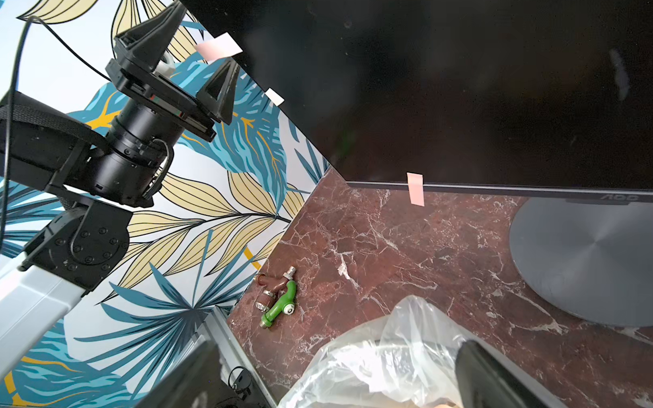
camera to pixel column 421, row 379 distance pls It's about 177mm away.
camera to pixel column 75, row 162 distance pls It's about 272mm away.
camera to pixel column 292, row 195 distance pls It's about 798mm away.
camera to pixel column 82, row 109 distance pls It's about 471mm away.
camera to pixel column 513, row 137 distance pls It's about 227mm away.
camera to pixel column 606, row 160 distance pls It's about 208mm away.
